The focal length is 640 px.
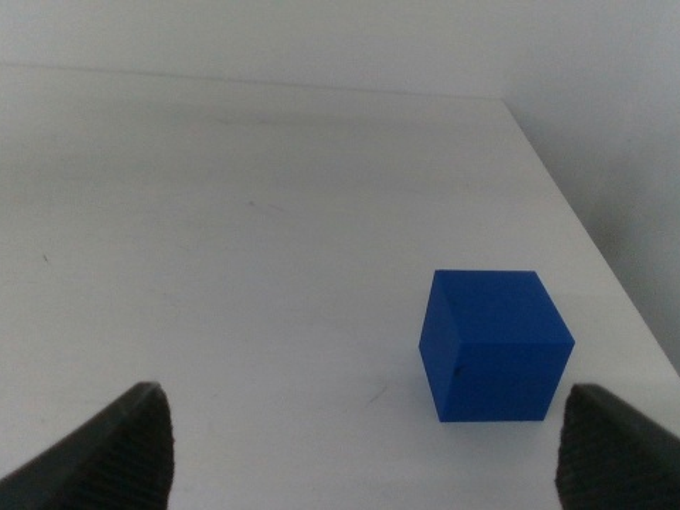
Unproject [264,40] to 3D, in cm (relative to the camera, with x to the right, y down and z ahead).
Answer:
(-7.1, -20.0, 59.8)

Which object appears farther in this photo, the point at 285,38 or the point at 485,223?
the point at 285,38

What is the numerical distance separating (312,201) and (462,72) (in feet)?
0.85

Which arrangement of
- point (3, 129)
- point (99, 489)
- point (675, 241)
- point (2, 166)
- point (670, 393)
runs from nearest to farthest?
point (99, 489) → point (670, 393) → point (2, 166) → point (3, 129) → point (675, 241)

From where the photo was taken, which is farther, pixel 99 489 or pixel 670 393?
pixel 670 393

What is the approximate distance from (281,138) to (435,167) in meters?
0.13

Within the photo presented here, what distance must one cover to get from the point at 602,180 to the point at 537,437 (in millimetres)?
458

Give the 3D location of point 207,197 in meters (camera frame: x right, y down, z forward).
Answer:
(-0.091, -0.040, 0.442)

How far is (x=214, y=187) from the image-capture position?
0.45m

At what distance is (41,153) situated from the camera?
46.6cm

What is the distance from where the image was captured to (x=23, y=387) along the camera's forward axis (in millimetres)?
296

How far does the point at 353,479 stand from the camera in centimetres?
27.4

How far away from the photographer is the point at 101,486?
0.09m

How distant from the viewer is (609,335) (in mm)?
366

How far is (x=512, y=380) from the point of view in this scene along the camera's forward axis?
28.8cm

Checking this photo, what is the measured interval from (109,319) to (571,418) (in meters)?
0.28

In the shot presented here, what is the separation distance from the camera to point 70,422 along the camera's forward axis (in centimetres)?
28.3

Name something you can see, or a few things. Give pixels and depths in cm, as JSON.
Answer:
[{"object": "blue cube", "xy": [495, 344], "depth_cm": 27.2}]
